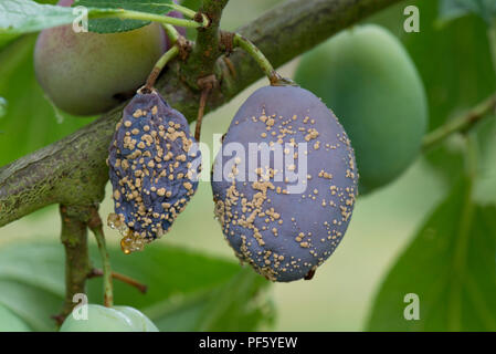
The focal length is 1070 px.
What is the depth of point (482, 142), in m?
0.40
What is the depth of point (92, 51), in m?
0.26
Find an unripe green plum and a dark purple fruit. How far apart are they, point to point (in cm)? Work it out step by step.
Unripe green plum: at (370, 100), depth ≈ 31.5 cm
Dark purple fruit: at (285, 181), depth ≈ 22.9 cm
Gap across the image ≈ 3.7 cm
Depth gap = 31.5 - 22.9 = 8.6 cm
Distance = √(gap across the image² + depth gap²) = √(3.7² + 8.6²) = 9.4 cm
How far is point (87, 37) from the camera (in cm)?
25.7
